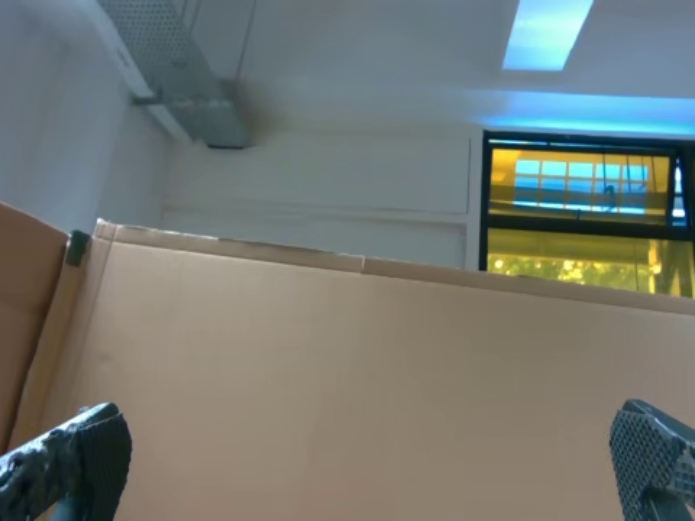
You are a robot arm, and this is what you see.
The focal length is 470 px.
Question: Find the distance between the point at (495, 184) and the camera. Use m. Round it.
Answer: 2.5

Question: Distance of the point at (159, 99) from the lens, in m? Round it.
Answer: 2.6

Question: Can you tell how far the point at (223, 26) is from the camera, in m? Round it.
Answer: 2.4

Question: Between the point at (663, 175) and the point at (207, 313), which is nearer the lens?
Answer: point at (207, 313)

